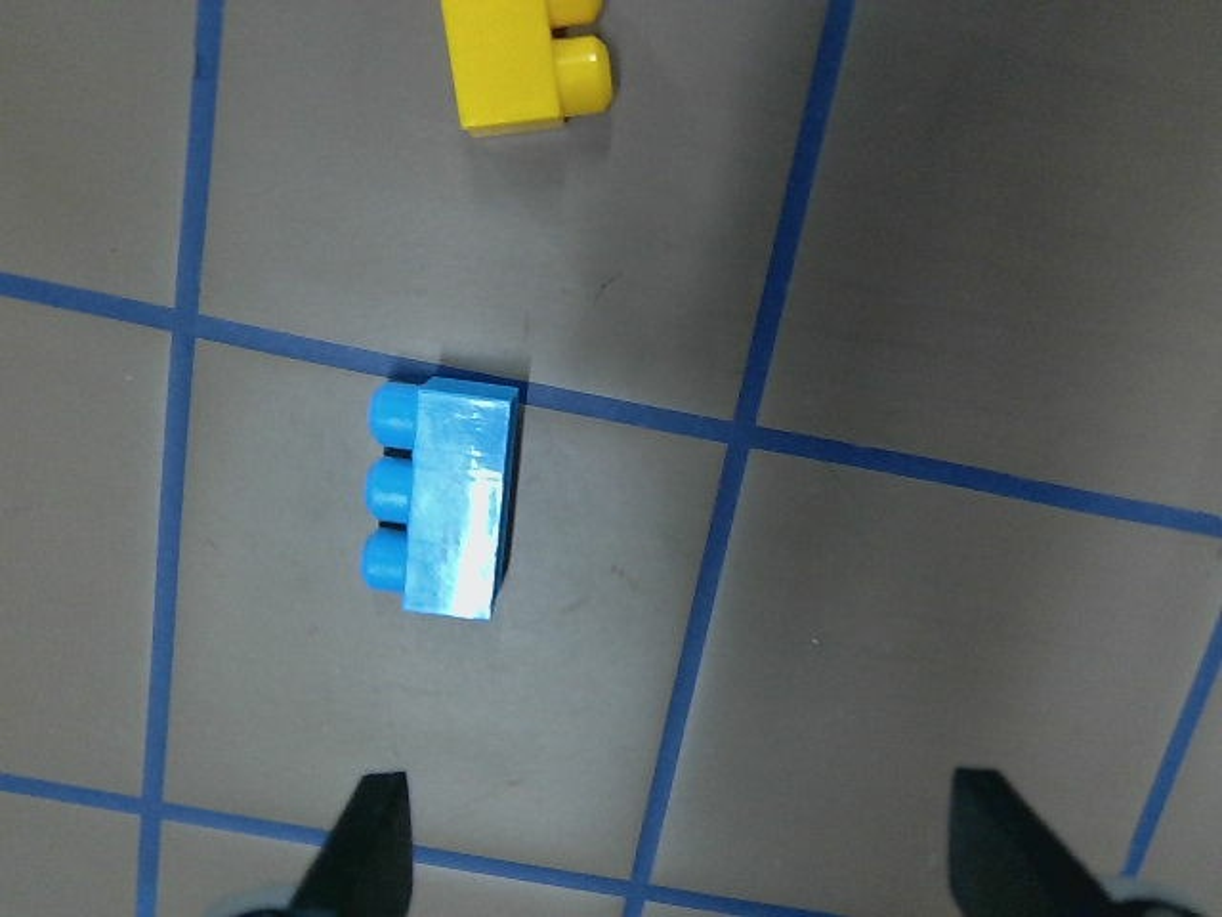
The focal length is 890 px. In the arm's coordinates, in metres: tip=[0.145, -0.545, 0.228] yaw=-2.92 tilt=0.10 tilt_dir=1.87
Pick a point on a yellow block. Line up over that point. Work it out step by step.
Yellow block: at (524, 77)
Going straight down, the gripper lands at: (643, 482)
Gap right in the picture ~ -0.040 m
Gap up in the picture ~ 0.159 m
Picture right, in the arm's axes = (cos(yaw), sin(yaw)) = (cos(-2.92), sin(-2.92)) = (-0.976, -0.220)
Picture up, in the arm's axes = (-sin(yaw), cos(yaw)) = (0.220, -0.976)
Move = gap right * picture right + gap up * picture up = -0.040 * (-0.976, -0.220) + 0.159 * (0.220, -0.976) = (0.074, -0.146) m
New position = tip + move = (0.145, -0.545) + (0.074, -0.146) = (0.219, -0.691) m
Length of the move = sqrt(0.074**2 + (-0.146)**2) = 0.164 m
Lined up before the move (within 0.02 m)? 0.164 >= 0.02, so no
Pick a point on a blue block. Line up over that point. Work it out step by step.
Blue block: at (451, 491)
Going straight down, the gripper lands at: (643, 482)
Gap right in the picture ~ -0.078 m
Gap up in the picture ~ 0.006 m
Picture right, in the arm's axes = (cos(yaw), sin(yaw)) = (cos(-2.92), sin(-2.92)) = (-0.976, -0.220)
Picture up, in the arm's axes = (-sin(yaw), cos(yaw)) = (0.220, -0.976)
Move = gap right * picture right + gap up * picture up = -0.078 * (-0.976, -0.220) + 0.006 * (0.220, -0.976) = (0.077, 0.011) m
New position = tip + move = (0.145, -0.545) + (0.077, 0.011) = (0.222, -0.534) m
Length of the move = sqrt(0.077**2 + 0.011**2) = 0.078 m
Lined up before the move (within 0.02 m)? 0.078 >= 0.02, so no
